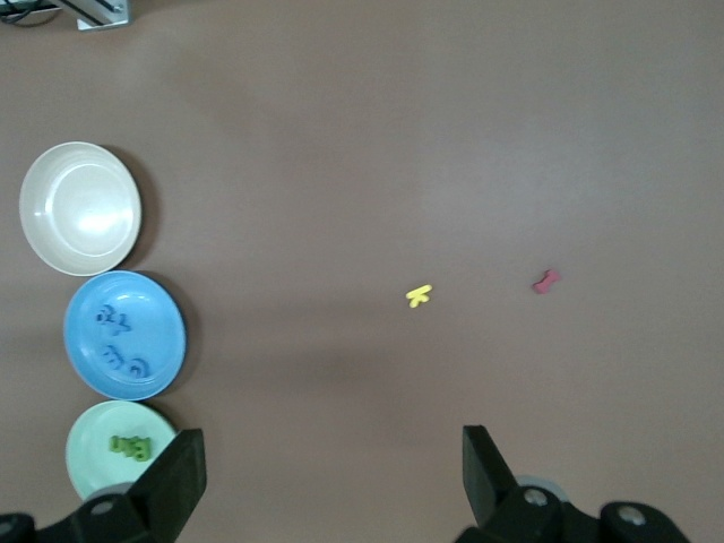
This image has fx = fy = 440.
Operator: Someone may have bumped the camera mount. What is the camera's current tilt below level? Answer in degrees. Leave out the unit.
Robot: 80
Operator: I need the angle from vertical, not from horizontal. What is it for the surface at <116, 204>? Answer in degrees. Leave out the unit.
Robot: 88
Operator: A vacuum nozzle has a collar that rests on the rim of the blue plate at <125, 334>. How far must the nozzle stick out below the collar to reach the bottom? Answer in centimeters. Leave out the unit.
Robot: 2.0
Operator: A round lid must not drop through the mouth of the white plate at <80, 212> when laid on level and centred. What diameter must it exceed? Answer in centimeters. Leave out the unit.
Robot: 17.9
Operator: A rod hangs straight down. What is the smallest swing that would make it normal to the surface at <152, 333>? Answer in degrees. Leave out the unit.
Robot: 1
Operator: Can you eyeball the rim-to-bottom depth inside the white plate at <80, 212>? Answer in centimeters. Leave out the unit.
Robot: 2.2
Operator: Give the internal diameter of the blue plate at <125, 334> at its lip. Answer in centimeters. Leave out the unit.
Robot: 18.6
